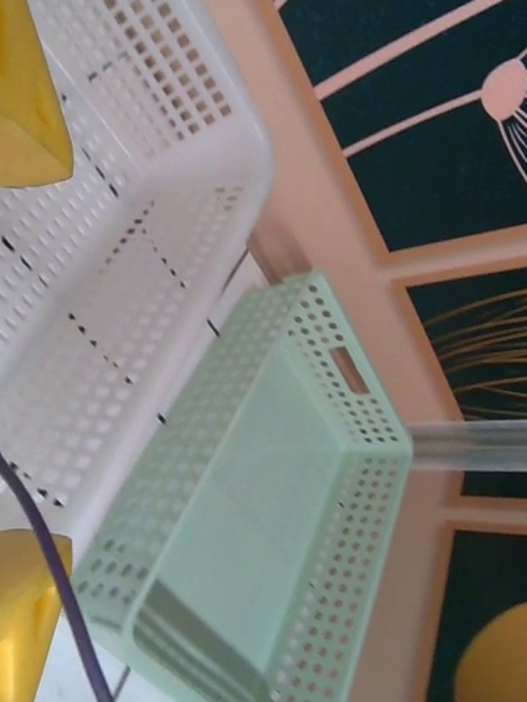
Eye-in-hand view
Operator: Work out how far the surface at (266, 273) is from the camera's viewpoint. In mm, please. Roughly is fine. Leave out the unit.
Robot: 618
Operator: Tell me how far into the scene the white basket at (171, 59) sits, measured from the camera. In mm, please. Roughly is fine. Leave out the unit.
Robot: 383
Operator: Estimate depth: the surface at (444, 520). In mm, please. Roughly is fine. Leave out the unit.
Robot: 655
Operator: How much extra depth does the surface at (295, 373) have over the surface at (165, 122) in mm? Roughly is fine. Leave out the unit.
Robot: 178
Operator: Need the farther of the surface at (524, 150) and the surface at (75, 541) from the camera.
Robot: surface at (524, 150)
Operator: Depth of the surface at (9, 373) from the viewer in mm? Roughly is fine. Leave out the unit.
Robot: 340
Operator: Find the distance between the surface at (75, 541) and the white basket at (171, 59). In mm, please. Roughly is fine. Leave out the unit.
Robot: 307
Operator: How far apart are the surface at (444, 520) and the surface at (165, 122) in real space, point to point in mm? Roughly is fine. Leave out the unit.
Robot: 509
